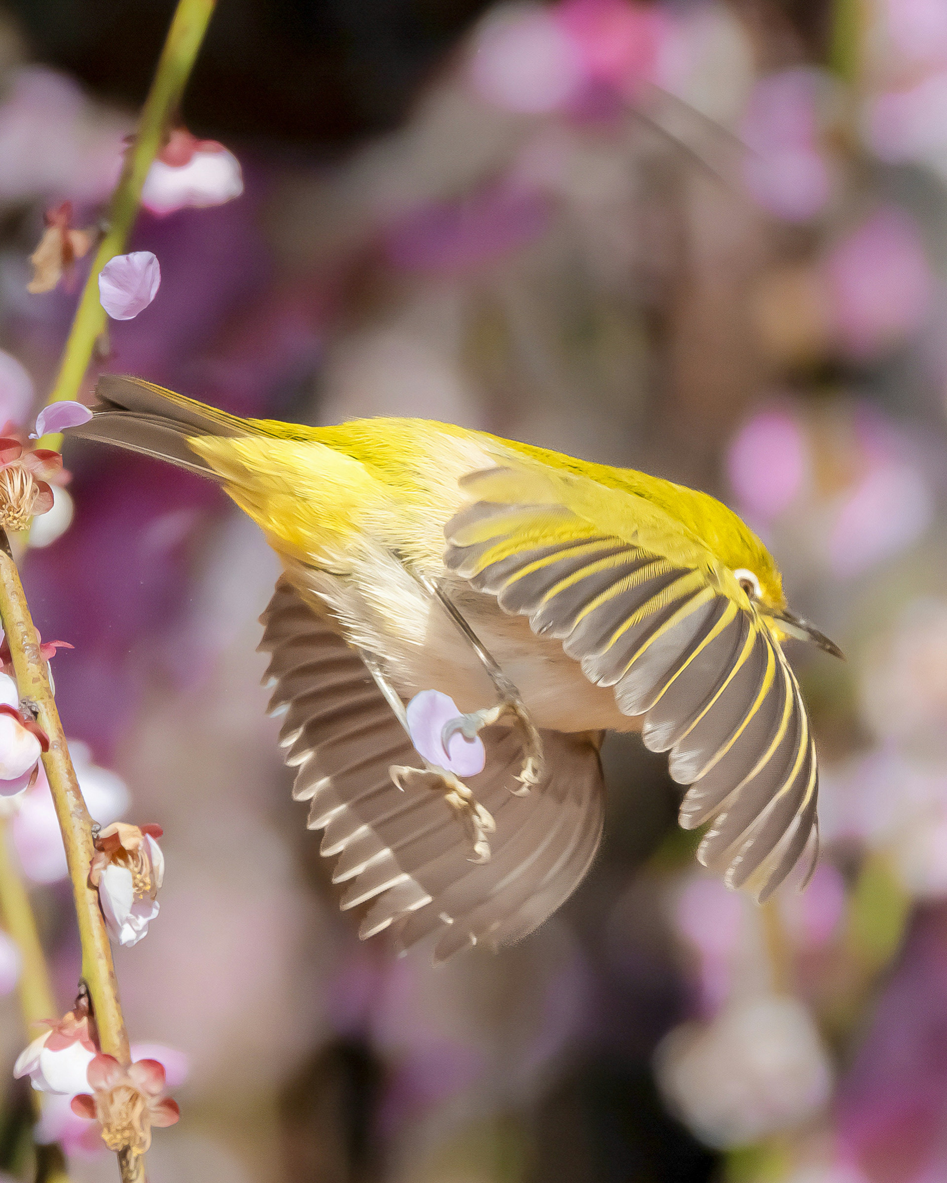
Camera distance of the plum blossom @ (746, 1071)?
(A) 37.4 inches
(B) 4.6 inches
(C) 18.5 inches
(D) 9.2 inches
(D)
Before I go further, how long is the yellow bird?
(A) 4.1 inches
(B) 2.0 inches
(A)
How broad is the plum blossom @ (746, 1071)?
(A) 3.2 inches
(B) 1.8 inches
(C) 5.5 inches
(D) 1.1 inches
(D)
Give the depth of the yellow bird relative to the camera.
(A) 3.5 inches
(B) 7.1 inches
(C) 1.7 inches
(B)
